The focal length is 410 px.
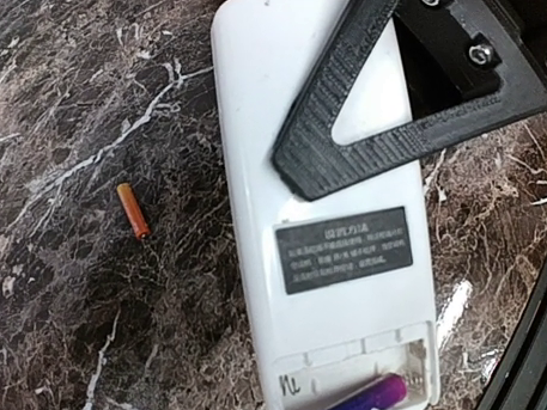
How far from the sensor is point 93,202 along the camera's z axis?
29.0 centimetres

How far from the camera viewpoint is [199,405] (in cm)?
24.1

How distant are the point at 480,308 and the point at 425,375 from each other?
18.2cm

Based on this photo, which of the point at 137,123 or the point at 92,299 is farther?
the point at 137,123

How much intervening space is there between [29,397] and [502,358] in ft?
1.132

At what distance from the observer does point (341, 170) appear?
0.099 metres

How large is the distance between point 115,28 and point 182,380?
31.7 cm

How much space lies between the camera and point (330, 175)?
0.099 metres

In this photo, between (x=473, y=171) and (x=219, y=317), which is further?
(x=473, y=171)

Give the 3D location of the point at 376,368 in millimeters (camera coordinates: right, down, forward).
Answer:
(29, 47, 109)

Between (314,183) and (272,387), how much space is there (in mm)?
55

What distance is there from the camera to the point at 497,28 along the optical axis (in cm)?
9.2

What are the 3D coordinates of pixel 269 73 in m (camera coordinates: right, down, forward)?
(-0.001, -0.033, 0.101)

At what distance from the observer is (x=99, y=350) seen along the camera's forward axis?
25.2 centimetres

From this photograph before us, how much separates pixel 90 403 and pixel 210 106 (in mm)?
238

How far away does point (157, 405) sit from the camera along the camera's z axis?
240 mm

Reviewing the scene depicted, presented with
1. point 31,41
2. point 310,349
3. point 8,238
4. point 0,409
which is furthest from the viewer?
point 31,41

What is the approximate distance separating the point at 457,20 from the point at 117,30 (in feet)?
1.135

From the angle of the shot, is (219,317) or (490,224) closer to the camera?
(219,317)

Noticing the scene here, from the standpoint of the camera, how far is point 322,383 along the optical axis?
106 mm

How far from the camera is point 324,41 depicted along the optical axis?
4.09 inches

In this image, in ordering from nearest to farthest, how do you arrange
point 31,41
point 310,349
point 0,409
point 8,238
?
point 310,349, point 0,409, point 8,238, point 31,41

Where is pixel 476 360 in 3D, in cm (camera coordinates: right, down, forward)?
(14.2, 10.9, 24.8)
